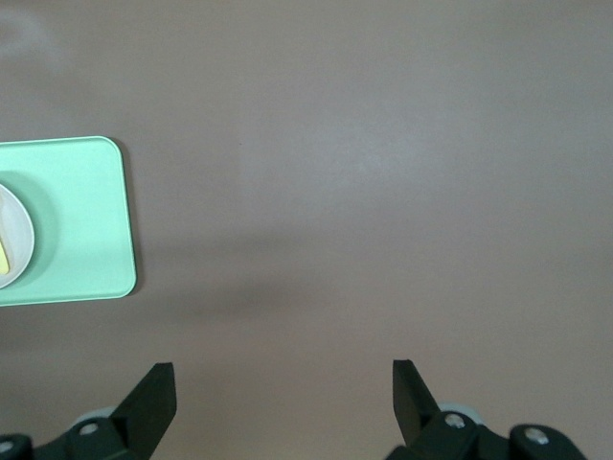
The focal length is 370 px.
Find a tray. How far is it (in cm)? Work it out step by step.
Pixel: (69, 182)
Opposite edges: (57, 139), (68, 300)
Span in the image = √((68 − 57)² + (300 − 139)²) = 161 px
Actual span ≈ 26.8 cm
Depth = focal length × actual span / span in the image = 370 × 26.8 / 161 = 61.6 cm
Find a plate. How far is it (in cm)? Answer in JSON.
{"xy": [15, 222], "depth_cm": 60.7}
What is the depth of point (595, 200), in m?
0.61
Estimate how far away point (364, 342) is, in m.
0.64
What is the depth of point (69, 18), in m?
0.57
